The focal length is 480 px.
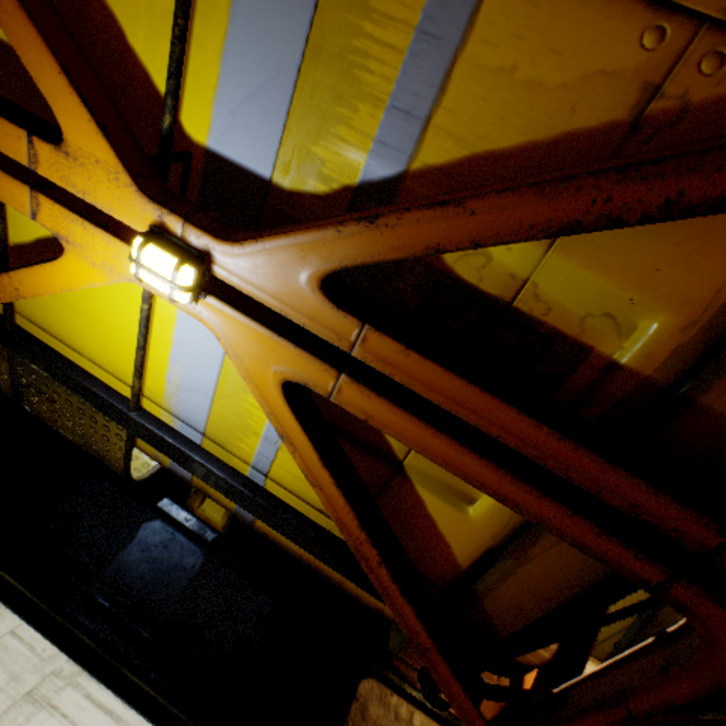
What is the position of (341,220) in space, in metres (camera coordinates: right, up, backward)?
(-0.05, 0.30, -1.00)

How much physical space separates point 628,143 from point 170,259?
98 centimetres

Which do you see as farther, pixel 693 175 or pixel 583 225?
pixel 583 225

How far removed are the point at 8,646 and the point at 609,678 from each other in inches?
295

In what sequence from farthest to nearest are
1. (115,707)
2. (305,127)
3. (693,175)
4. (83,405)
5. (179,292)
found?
(115,707) → (83,405) → (179,292) → (305,127) → (693,175)

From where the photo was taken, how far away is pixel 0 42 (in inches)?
49.3

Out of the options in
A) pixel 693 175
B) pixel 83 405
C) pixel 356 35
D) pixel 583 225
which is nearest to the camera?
pixel 693 175

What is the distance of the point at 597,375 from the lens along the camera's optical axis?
1127 mm

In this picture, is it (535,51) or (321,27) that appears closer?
(535,51)

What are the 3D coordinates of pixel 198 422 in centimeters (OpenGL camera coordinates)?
(-61, -22, -173)

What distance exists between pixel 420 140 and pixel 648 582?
3.56ft

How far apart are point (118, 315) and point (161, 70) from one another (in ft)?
2.69

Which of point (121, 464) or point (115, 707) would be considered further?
point (115, 707)

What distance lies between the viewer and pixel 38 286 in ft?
4.76

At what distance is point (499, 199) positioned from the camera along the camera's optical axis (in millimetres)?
870

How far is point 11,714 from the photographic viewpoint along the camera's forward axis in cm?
524

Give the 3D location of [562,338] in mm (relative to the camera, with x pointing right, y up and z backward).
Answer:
(433, 57, -1114)

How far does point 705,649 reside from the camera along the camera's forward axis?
118cm

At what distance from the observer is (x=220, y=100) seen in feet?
3.67

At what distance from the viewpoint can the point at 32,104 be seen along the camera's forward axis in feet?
4.32

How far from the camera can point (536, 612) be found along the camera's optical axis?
5.08ft

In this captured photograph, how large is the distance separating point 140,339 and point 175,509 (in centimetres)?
124

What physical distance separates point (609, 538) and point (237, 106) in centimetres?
130
